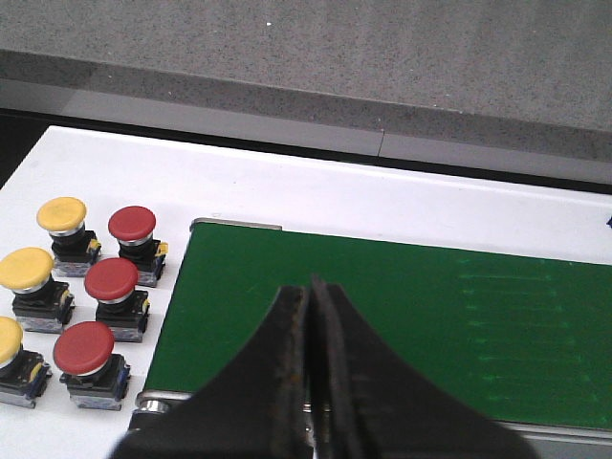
Could you tell me how far apart point (x=536, y=389) and point (x=21, y=241) really are?
Answer: Approx. 0.468 m.
Could you tell me how far apart point (x=9, y=295) and point (x=94, y=288) really are?
Answer: Approx. 0.128 m.
Could you tell me how far apart point (x=521, y=215) and point (x=400, y=41) really are?
Answer: Approx. 0.277 m.
